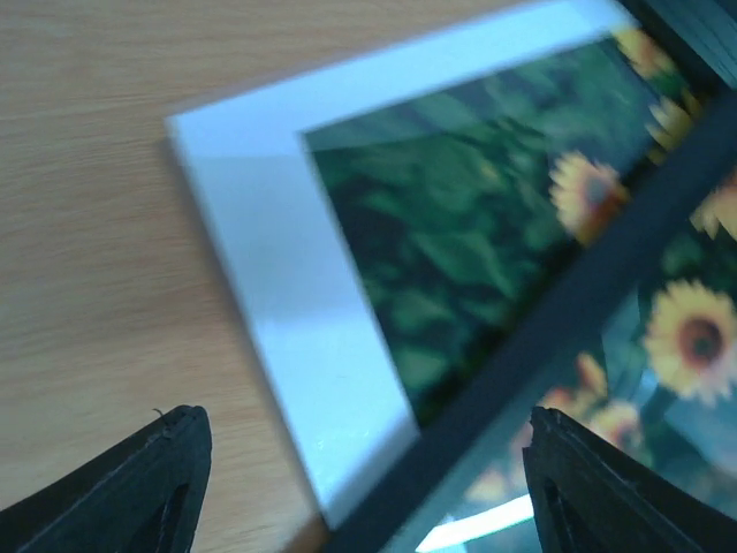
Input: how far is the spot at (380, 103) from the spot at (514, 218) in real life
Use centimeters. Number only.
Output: 8.2
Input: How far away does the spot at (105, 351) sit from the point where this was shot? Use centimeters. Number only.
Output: 18.5
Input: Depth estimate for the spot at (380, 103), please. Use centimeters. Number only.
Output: 20.8
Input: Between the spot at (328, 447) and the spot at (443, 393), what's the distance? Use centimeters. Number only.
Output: 5.5
